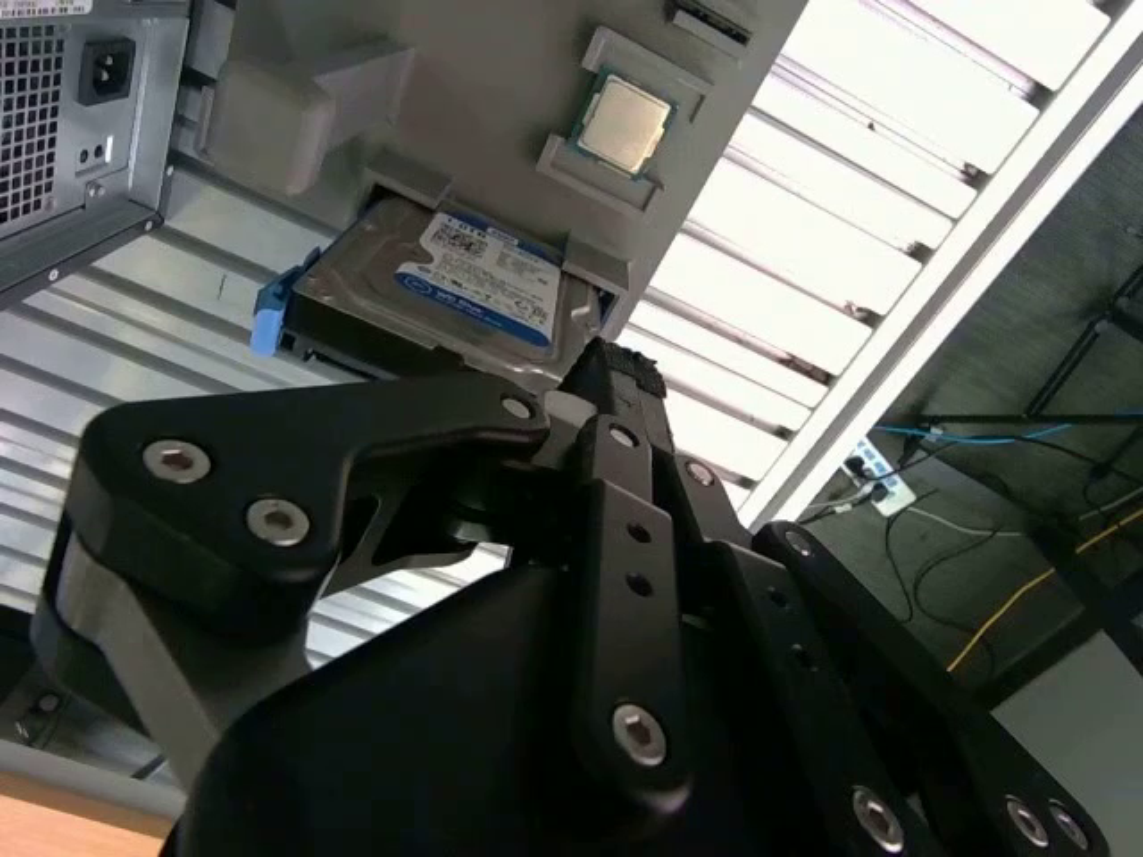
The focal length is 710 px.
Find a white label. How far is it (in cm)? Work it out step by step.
Position in the image: (483, 272)
Edge pixels: (422, 245), (556, 305)
Apparent size = sqrt((556 - 422)^2 + (305 - 245)^2) = 147 px
Real size: about 5.7 cm
Distance = focal length * real size / apparent size = 710 * 5.7 / 147 = 27.5 cm
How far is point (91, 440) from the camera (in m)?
0.07
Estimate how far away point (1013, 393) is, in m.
1.31
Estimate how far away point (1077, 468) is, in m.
1.35
